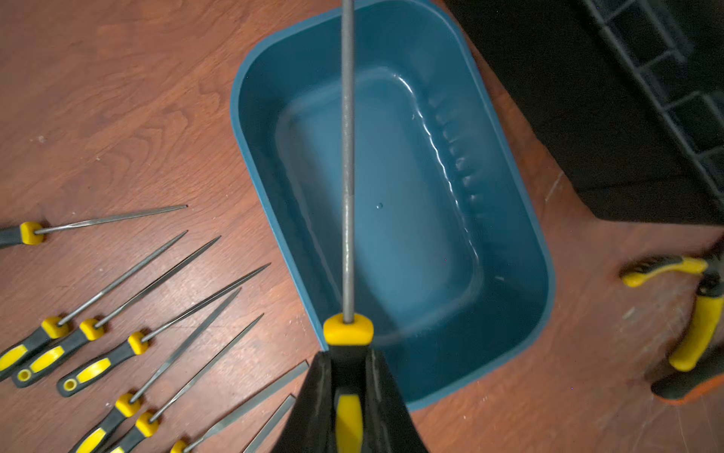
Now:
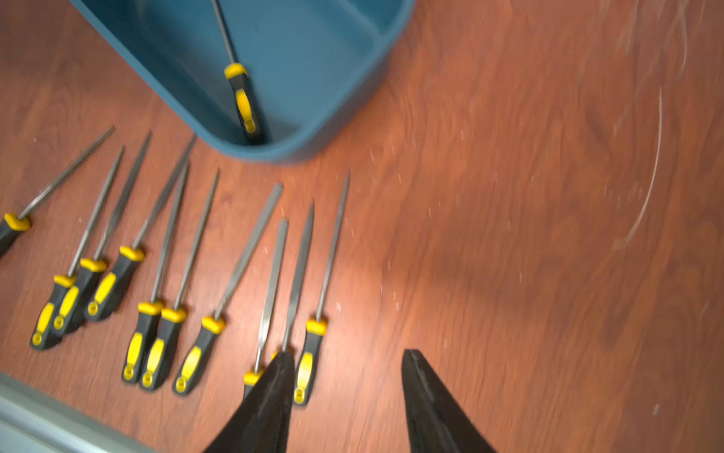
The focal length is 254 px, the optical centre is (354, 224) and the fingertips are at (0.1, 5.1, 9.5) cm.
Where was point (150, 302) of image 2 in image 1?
[130, 399]
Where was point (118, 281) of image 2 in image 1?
[109, 368]
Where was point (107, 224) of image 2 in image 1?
[129, 297]
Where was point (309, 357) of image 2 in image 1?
out of view
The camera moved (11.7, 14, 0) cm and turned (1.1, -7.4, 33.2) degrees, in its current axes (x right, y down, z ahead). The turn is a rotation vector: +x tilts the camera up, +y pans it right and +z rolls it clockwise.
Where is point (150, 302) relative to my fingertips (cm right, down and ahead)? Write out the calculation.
In image 1: (130, 399)
Lens distortion: small
Without the rotation = (130, 399) rotated by (-1.1, 7.4, -33.2) degrees = (299, 474)
Shift in y = 474 − 302 = 172 px
Pixels from centre = 474 − 224 = 250 px
Depth = (focal length × move down − pixels from centre × move ahead) / shift = (254 × 14 − 250 × 0) / 172 = (3556 − 0) / 172 = 3556 / 172 = 20.7 cm
Right of the camera ≈ -16.6 cm
Down from the camera ≈ 6.0 cm
From the fingertips = (right, down, depth) − fingertips = (-16.6, 6.0, 20.7) − (0.1, 5.1, 9.5) = (-16.7, 0.9, 11.2) cm
Would closing now pinch that exact spot? no
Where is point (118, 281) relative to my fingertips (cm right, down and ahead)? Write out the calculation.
In image 1: (109, 368)
Lens distortion: small
Without the rotation = (109, 368) rotated by (-1.1, 7.4, -33.2) degrees = (268, 457)
Shift in y = 457 − 281 = 176 px
Pixels from centre = 457 − 224 = 233 px
Depth = (focal length × move down − pixels from centre × move ahead) / shift = (254 × 14 − 233 × 0) / 176 = (3556 − 0) / 176 = 3556 / 176 = 20.2 cm
Right of the camera ≈ -18.8 cm
Down from the camera ≈ 4.3 cm
From the fingertips = (right, down, depth) − fingertips = (-18.8, 4.3, 20.2) − (0.1, 5.1, 9.5) = (-18.9, -0.8, 10.7) cm
Would closing now pinch that exact spot? no
